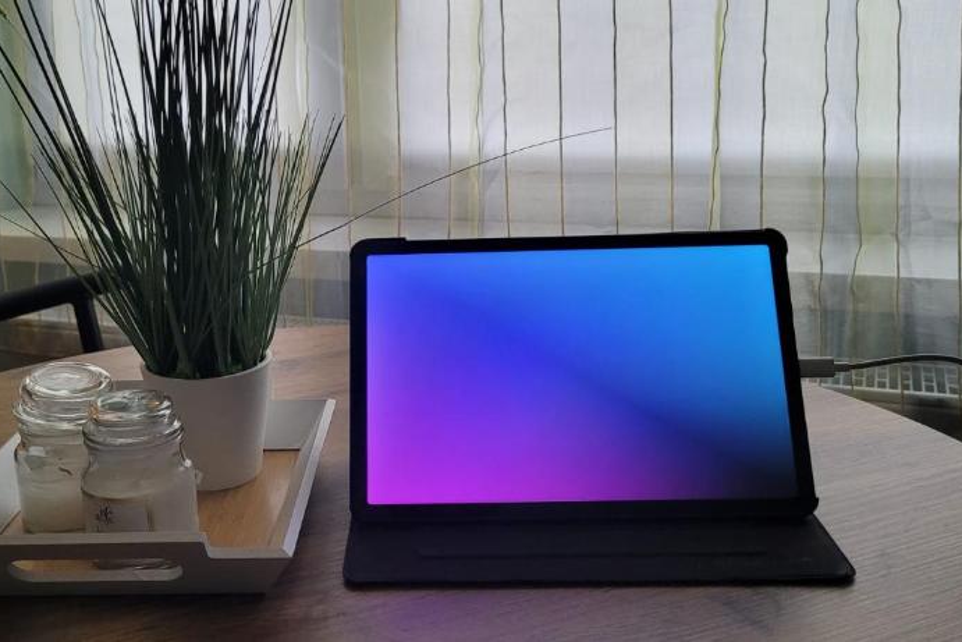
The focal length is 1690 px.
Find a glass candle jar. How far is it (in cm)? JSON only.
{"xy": [54, 443], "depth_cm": 107.6}
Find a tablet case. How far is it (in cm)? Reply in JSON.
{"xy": [595, 553], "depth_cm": 104.2}
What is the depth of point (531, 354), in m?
1.108
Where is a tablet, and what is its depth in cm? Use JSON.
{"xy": [572, 376], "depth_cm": 110.3}
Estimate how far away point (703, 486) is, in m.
1.073
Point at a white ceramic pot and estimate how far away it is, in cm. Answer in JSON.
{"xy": [222, 421], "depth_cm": 113.3}
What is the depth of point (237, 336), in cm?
113.5
